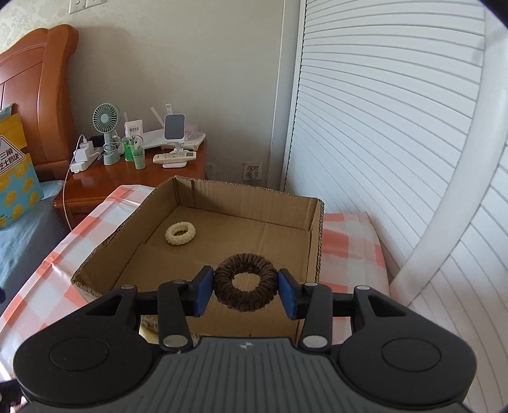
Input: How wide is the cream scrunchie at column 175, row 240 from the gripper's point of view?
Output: About 4.7 centimetres
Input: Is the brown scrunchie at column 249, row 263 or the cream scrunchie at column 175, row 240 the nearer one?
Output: The brown scrunchie
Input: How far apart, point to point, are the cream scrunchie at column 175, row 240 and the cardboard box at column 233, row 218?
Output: About 11.1 centimetres
